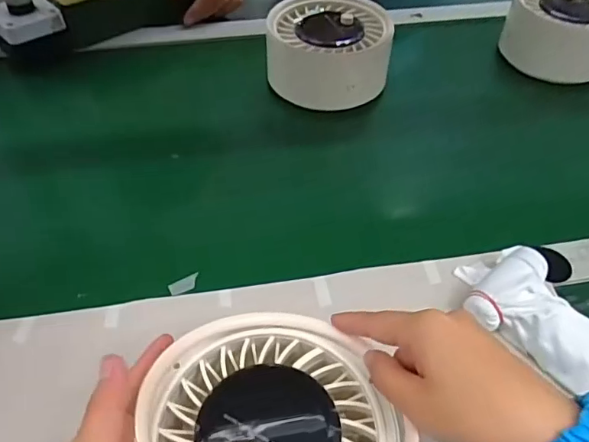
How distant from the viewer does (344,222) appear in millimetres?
1042

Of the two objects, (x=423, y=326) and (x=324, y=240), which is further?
(x=324, y=240)

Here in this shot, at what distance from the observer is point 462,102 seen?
844 millimetres

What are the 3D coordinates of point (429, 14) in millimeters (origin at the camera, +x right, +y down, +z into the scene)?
(191, -291, 742)

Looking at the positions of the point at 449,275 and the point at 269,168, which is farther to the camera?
the point at 269,168

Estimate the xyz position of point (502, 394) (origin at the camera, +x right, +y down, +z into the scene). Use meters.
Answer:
(0.089, 0.074, 0.218)

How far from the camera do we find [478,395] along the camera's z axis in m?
0.221

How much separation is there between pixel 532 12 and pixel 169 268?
0.750 meters

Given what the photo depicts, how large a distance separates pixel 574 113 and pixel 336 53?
0.380m

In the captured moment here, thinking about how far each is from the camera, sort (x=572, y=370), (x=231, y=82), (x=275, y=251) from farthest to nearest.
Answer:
1. (x=275, y=251)
2. (x=231, y=82)
3. (x=572, y=370)

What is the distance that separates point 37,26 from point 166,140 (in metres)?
0.386

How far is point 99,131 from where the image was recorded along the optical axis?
92.4 cm

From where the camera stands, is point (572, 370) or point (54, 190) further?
point (54, 190)

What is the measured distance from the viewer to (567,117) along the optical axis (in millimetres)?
729

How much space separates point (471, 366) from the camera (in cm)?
22.6

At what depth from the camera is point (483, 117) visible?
0.832m

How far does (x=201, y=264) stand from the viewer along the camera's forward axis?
1047 millimetres

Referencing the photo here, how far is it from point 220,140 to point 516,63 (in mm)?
552

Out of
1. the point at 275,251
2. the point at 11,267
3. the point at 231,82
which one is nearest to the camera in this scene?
the point at 11,267

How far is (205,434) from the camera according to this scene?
10.64 inches

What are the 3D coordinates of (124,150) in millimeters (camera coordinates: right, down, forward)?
(-313, -129, 955)

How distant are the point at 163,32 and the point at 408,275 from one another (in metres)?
0.484

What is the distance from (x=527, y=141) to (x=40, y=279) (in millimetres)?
829
